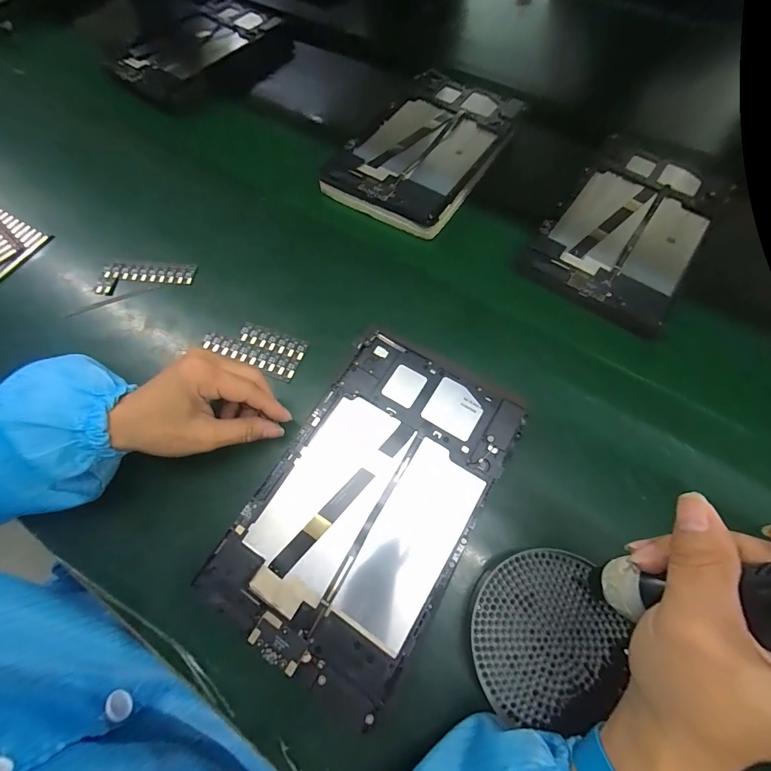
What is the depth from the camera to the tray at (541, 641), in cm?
25.4
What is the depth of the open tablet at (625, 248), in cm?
39.5
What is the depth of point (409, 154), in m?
0.43
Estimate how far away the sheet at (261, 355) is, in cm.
34.8
